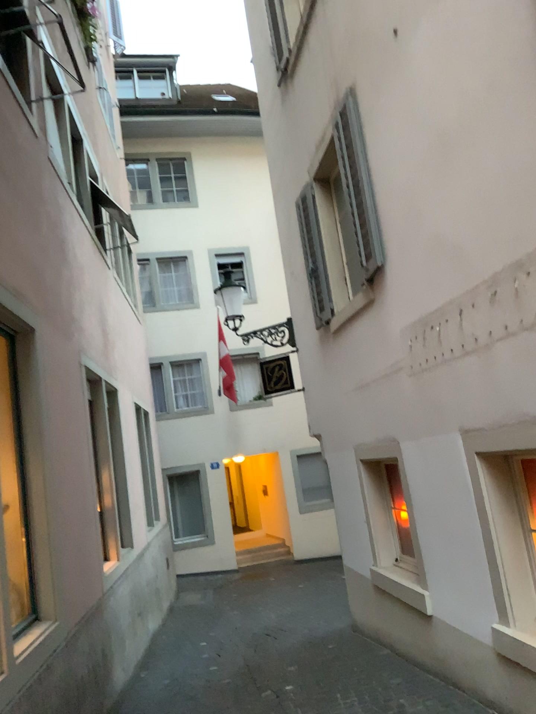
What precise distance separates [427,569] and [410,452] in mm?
894

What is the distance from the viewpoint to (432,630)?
454 cm

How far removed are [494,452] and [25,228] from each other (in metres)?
3.62

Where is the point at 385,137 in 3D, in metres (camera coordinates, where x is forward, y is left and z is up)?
(4.41, -0.88, 1.58)

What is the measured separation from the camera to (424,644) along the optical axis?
4715 mm

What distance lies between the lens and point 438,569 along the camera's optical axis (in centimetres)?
438

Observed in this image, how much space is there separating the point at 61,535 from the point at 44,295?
185 cm

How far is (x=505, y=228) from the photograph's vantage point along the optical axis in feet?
9.95

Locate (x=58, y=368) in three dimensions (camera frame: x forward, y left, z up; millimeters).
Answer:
(4836, 1688, -153)

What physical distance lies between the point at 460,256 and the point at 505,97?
915 millimetres

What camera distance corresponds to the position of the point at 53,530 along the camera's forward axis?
4.18 metres

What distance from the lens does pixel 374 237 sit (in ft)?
15.7

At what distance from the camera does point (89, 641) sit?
4.53 meters

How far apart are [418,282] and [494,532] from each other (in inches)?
66.6

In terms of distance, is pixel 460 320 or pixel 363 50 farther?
pixel 363 50

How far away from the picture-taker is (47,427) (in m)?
4.37

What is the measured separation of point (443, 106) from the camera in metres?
3.51

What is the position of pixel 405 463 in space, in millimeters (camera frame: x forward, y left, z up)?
(4789, -1109, -914)

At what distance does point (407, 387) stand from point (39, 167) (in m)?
3.47
